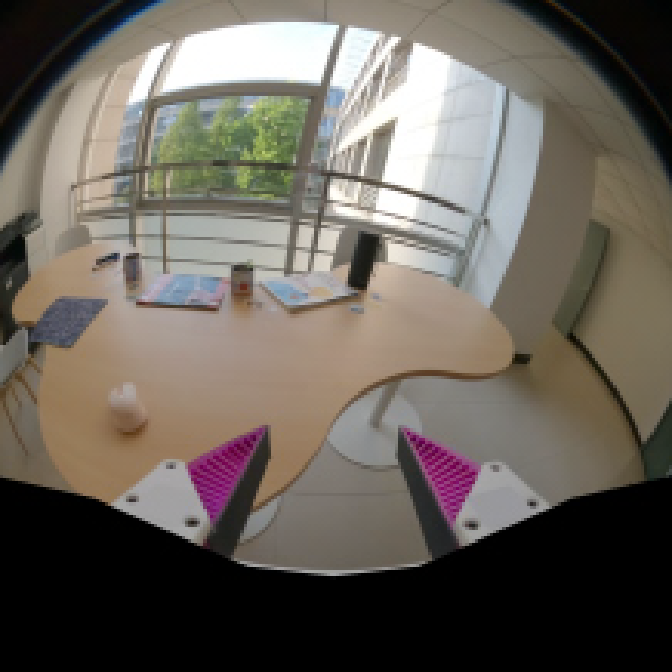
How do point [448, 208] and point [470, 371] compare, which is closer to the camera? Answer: point [470, 371]
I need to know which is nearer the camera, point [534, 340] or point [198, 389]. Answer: point [198, 389]
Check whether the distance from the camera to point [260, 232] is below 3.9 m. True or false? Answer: true
